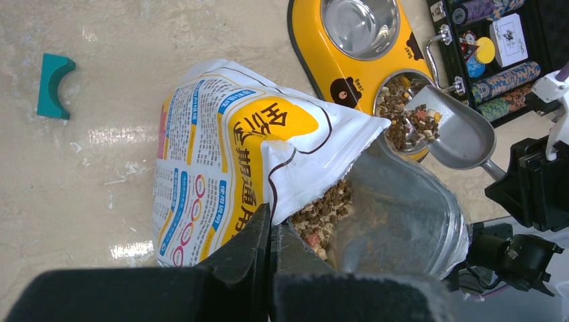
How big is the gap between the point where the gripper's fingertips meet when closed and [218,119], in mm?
79

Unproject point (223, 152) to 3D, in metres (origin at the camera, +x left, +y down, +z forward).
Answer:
(0.042, -0.007, 0.186)

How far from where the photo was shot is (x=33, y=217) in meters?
0.363

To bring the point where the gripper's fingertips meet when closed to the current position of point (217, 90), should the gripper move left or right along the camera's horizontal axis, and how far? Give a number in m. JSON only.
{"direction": "left", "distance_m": 0.043}

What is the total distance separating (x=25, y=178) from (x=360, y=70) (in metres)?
0.480

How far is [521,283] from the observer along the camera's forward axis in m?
0.463

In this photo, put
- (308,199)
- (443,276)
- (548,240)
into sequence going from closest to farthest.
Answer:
(308,199), (443,276), (548,240)

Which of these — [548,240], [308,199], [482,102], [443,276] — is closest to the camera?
[308,199]

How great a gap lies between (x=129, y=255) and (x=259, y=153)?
346 millimetres

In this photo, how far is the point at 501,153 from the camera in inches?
23.86

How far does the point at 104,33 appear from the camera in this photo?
0.379m

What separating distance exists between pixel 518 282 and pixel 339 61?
461mm

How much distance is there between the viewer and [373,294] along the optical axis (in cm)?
3.2

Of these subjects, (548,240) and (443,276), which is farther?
(548,240)

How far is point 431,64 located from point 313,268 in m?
0.566

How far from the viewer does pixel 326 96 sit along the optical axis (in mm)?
466

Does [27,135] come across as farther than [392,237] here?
Yes

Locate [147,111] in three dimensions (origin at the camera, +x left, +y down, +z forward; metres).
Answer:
(0.197, -0.072, 0.399)

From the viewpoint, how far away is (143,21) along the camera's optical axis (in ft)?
1.290

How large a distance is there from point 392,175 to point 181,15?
362 mm

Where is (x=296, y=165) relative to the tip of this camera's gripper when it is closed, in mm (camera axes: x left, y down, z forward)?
(-12, -23, 4)

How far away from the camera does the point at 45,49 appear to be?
361 mm

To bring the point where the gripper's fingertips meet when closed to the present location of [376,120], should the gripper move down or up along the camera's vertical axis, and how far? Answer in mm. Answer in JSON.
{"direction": "up", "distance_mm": 51}

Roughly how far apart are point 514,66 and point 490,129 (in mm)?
296

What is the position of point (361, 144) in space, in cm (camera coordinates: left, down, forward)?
(-4.4, -1.1, 17.3)

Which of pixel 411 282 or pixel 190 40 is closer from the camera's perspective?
pixel 411 282

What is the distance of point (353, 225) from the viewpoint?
0.924ft
